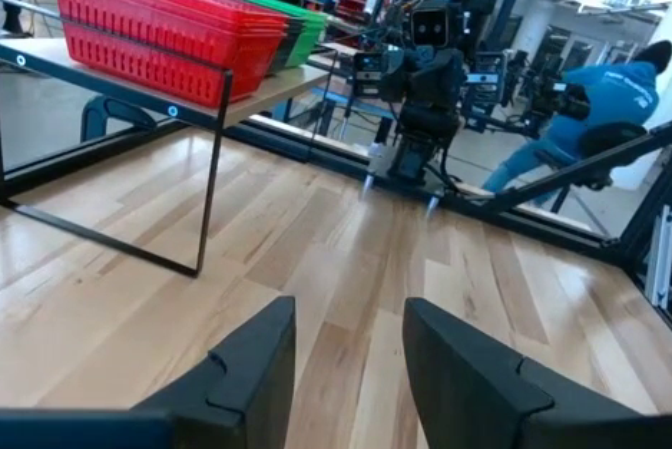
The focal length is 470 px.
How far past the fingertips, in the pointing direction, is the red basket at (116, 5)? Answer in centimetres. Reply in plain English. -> Along where the gripper points, the separation between its tips and the red basket at (116, 5) is 25.8 cm.
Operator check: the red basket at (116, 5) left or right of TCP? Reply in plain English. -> With the gripper as reference, the red basket at (116, 5) sits to the left.
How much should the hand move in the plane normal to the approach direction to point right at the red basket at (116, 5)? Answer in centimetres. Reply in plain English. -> To line the gripper up with the red basket at (116, 5) in its own frame, it should move 14.9 cm left and 9.9 cm up.
